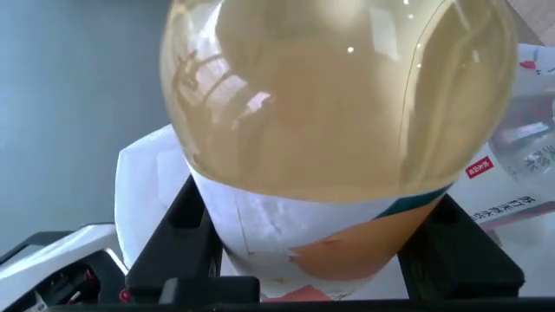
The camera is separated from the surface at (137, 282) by 6.6 centimetres.
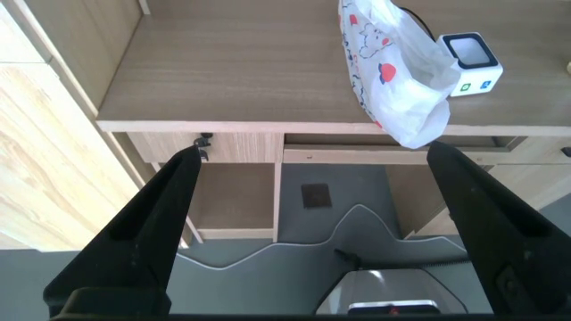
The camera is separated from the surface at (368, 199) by 119.8 centimetres.
